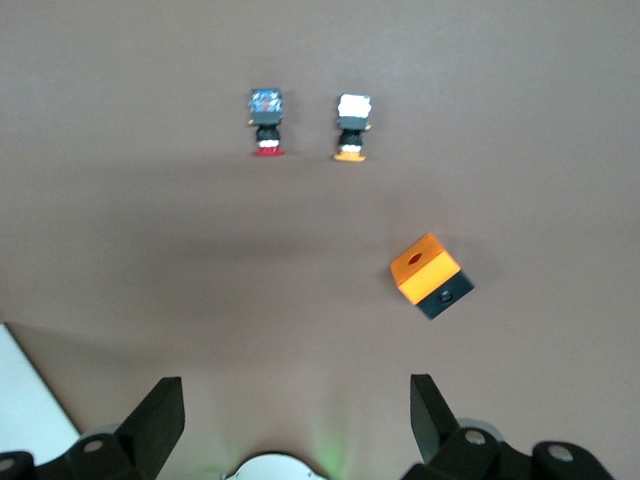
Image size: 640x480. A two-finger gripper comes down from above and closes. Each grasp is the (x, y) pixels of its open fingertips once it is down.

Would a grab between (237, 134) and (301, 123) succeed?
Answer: Yes

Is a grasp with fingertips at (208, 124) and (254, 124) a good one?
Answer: No

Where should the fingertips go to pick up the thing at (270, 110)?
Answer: [[244, 123], [290, 122]]

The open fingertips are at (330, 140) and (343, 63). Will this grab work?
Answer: No

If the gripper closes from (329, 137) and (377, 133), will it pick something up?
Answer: Yes

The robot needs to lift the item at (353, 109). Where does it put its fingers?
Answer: [[329, 125], [377, 129]]

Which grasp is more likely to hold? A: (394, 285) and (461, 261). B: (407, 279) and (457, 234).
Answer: A

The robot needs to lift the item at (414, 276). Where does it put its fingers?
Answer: [[403, 298], [459, 255]]

